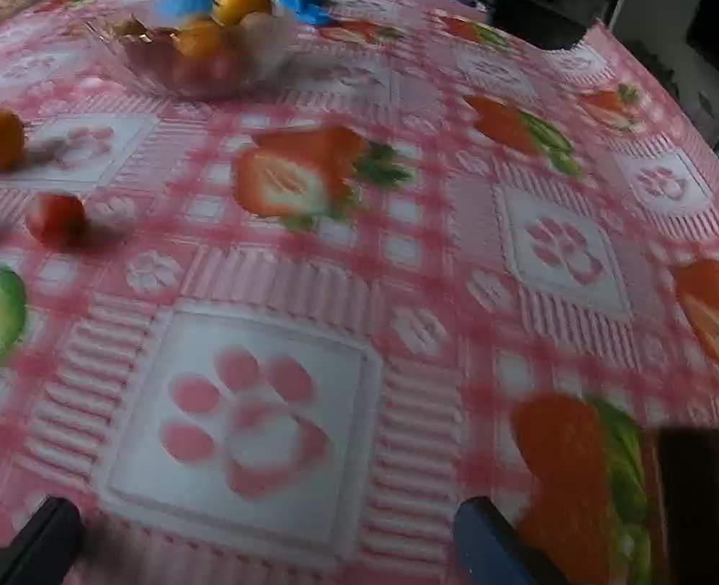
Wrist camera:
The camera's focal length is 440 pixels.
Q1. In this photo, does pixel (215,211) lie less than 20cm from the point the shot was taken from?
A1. Yes.

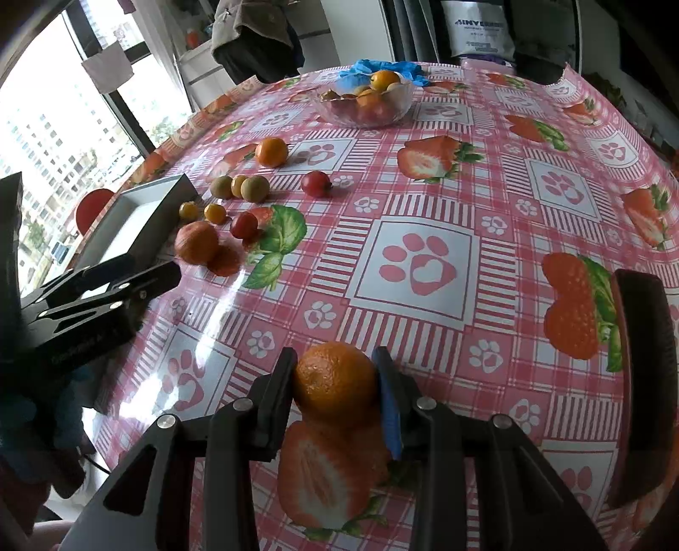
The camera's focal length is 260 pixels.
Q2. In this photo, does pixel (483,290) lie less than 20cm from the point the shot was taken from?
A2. Yes.

